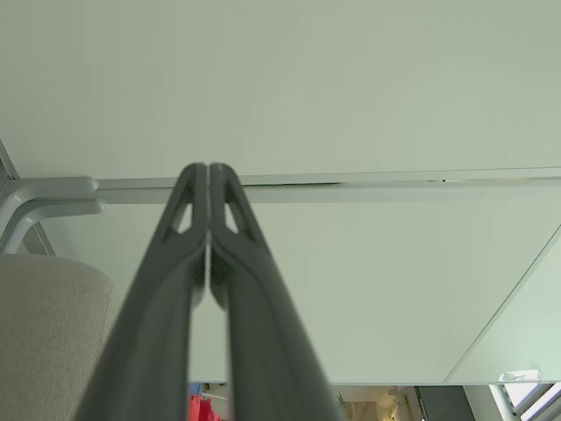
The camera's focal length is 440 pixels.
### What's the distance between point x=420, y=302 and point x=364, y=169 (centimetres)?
Estimated: 54.0 cm.

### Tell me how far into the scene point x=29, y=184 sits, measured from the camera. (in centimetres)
Around 80.7 cm.

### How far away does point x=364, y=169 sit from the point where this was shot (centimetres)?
87.8 cm, roughly.

